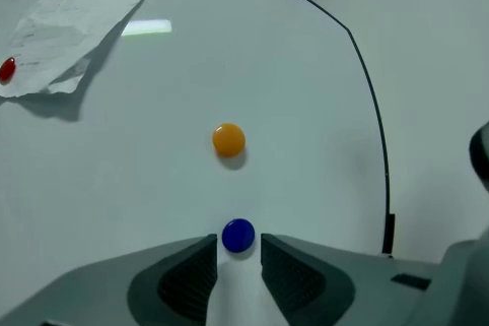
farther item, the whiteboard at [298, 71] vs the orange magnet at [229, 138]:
The whiteboard.
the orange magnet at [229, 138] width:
28 millimeters.
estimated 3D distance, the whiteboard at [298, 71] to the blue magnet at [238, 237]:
220 millimeters.
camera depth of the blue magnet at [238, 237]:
120 millimeters.
